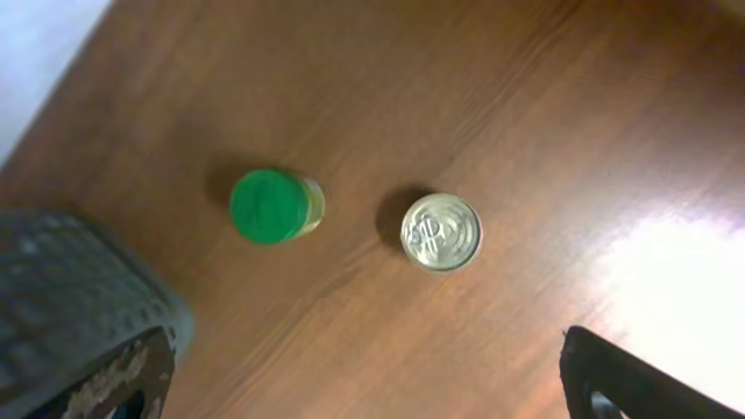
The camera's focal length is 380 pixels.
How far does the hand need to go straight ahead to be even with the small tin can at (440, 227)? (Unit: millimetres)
249 millimetres
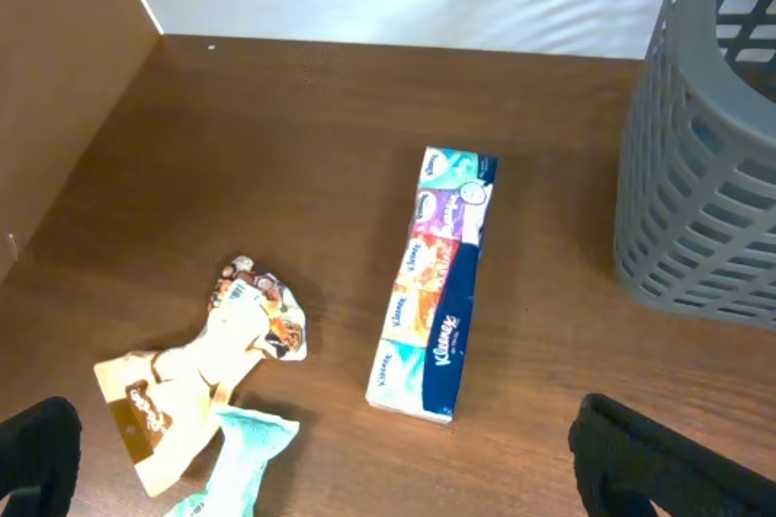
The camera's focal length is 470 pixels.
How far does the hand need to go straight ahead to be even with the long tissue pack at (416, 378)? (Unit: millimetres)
240 millimetres
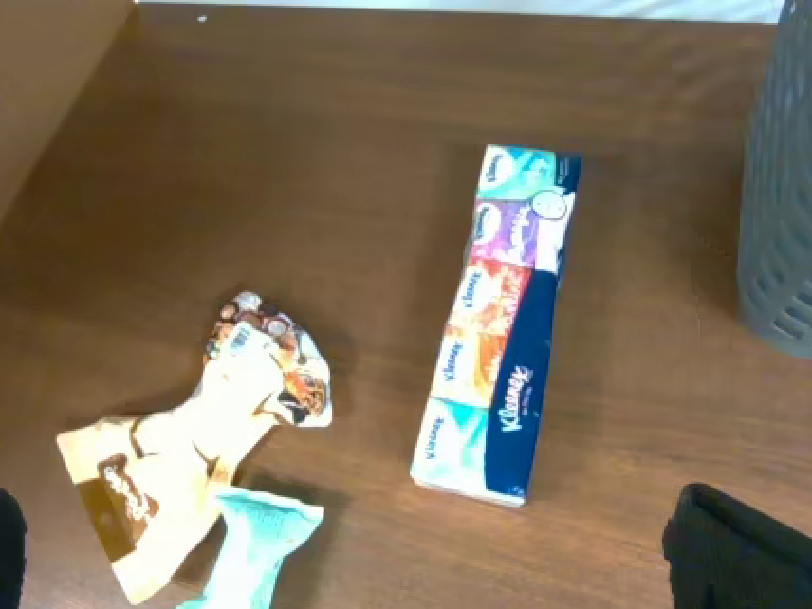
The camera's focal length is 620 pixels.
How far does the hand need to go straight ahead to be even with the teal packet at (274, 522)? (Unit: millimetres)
248 millimetres
